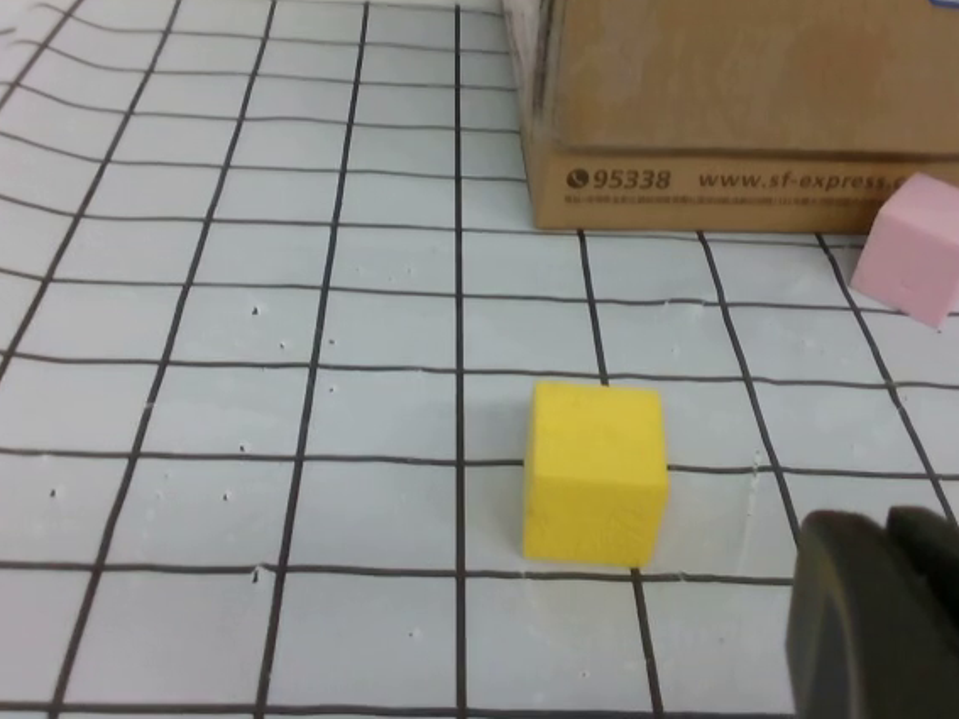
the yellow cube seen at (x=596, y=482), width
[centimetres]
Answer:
The yellow cube seen at (x=596, y=482): about 3.7 centimetres.
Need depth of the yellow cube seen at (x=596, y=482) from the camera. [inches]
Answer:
10.5 inches.
